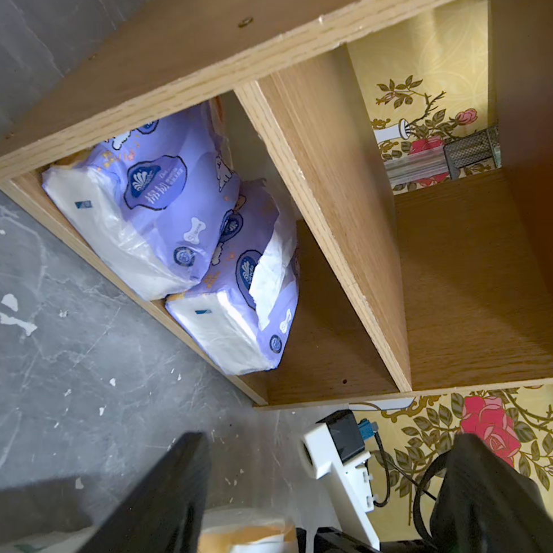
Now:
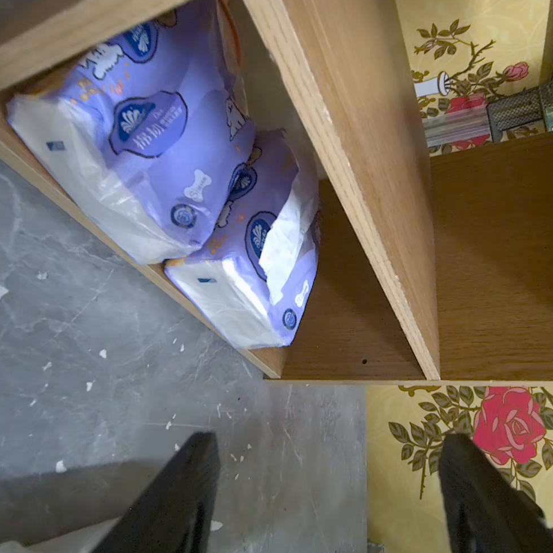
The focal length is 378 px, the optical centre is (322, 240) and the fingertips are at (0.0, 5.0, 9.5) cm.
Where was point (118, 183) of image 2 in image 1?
[134, 232]
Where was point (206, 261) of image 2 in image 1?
[203, 294]
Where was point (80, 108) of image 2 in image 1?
[103, 174]
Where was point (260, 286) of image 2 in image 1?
[250, 314]
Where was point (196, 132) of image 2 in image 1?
[193, 186]
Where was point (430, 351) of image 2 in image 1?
[400, 363]
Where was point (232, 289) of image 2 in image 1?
[225, 318]
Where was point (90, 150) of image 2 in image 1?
[112, 206]
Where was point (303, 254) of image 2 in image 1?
[285, 285]
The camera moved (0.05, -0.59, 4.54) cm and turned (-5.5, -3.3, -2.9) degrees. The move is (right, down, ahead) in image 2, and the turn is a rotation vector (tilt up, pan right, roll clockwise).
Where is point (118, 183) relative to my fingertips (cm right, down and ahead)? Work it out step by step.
In image 1: (134, 232)
Lens distortion: small
With the camera's turn undone = (134, 232) rotated by (5.5, 3.3, 2.9) degrees = (161, 187)
Parallax in x = 161 - 118 = 43 px
Pixels from centre = 161 - 322 = -161 px
Depth = (focal length * move right - pixels from centre * move ahead) / parallax = (378 * 0.05 - (-161) * 4.54) / 43 = (18.9 - (-730.94)) / 43 = 749.84 / 43 = 17.4 cm
Right of the camera = (x - centre x) * depth / focal length = (118 - 322) * 17.4 / 378 = -9.4 cm
Down from the camera = (y - centre y) * depth / focal length = (183 - 240) * 17.4 / 378 = -2.6 cm
Offset = (right, down, depth) - fingertips = (-9.4, -2.6, 17.4) - (0.0, 5.0, 9.5) = (-9.4, -7.6, 7.9) cm
Would closing now pinch that exact spot? no
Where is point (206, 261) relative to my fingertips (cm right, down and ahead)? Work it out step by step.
In image 1: (203, 294)
Lens distortion: small
With the camera's turn undone = (203, 294) rotated by (5.5, 3.3, 2.9) degrees = (226, 251)
Parallax in x = 226 - 206 = 20 px
Pixels from centre = 226 - 322 = -96 px
Depth = (focal length * move right - pixels from centre * move ahead) / parallax = (378 * 0.05 - (-96) * 4.54) / 20 = (18.9 - (-435.84)) / 20 = 454.74 / 20 = 22.7 cm
Right of the camera ~ -7.0 cm
Down from the camera ~ 1.1 cm
Offset = (right, down, depth) - fingertips = (-7.0, 1.1, 22.7) - (0.0, 5.0, 9.5) = (-7.0, -3.9, 13.2) cm
Would closing now pinch that exact spot? no
